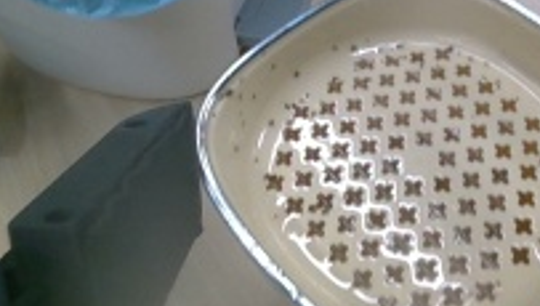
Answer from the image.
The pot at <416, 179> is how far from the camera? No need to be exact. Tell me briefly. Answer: The pot at <416, 179> lies at roughly 22 cm from the camera.
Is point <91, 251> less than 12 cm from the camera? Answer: Yes
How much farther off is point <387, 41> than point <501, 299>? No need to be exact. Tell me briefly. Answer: The difference in camera distance, point <387, 41> minus point <501, 299>, is 6 cm.
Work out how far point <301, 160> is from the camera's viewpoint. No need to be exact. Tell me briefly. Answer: Point <301, 160> has a depth from the camera of 23 cm.
